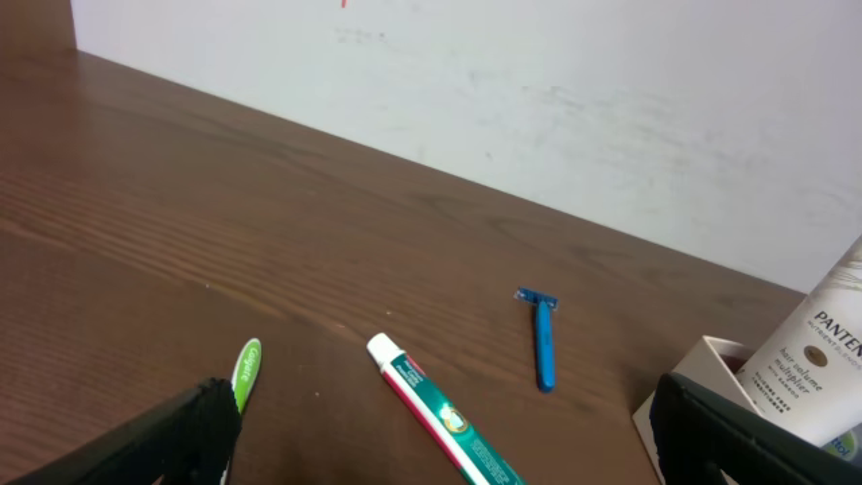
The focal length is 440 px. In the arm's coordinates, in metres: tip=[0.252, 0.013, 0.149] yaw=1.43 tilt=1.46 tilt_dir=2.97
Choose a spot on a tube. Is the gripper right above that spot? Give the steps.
Tube: pixel (472, 453)
Where the gripper would land: below the image
Offset right in the image ≈ 0.071 m
Offset up in the image ≈ 0.087 m
Image right, in the arm's axes = (cos(yaw), sin(yaw)) = (cos(1.43), sin(1.43)) = (0.140, 0.990)
Image up, in the arm's axes = (-sin(yaw), cos(yaw)) = (-0.990, 0.140)
Move = offset right · image right + offset up · image up = 0.071 · (0.140, 0.990) + 0.087 · (-0.990, 0.140) = (-0.076, 0.082) m
New position = tip + move = (0.252, 0.013) + (-0.076, 0.082) = (0.176, 0.095) m
Length of the move = √((-0.076)² + 0.082²) = 0.112 m
Lined up (within 0.02 m)? 0.112 ≥ 0.02, so no
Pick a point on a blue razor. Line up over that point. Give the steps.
Blue razor: pixel (536, 298)
Where the gripper would land: below the image
Offset right in the image ≈ 0.148 m
Offset up in the image ≈ 0.256 m
Image right, in the arm's axes = (cos(yaw), sin(yaw)) = (cos(1.43), sin(1.43)) = (0.140, 0.990)
Image up, in the arm's axes = (-sin(yaw), cos(yaw)) = (-0.990, 0.140)
Move = offset right · image right + offset up · image up = 0.148 · (0.140, 0.990) + 0.256 · (-0.990, 0.140) = (-0.233, 0.182) m
New position = tip + move = (0.252, 0.013) + (-0.233, 0.182) = (0.019, 0.195) m
Length of the move = √((-0.233)² + 0.182²) = 0.296 m
Lined up already (within 0.02 m)? 0.296 ≥ 0.02, so no
